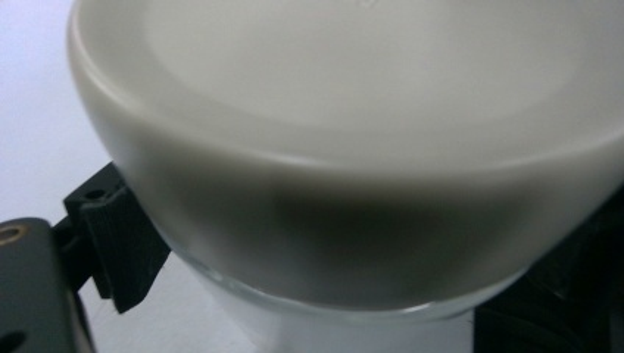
If I'm looking through this camera, how far away is the spot at <186, 299>? A rough figure will do. Tell me briefly.
That's 7 inches.
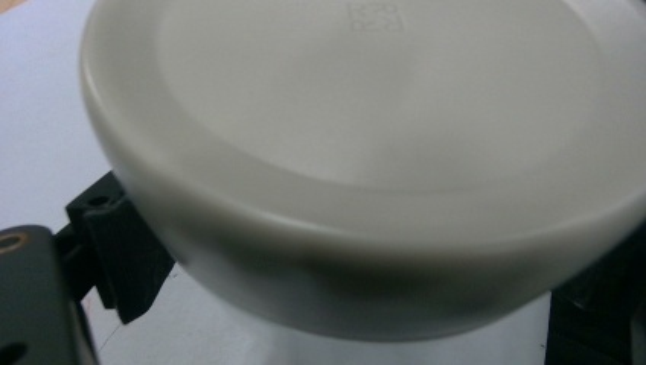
If I'm looking through this camera, how far away is the spot at <46, 145>? A rough figure will do. Tell me briefly.
That's 9 inches.
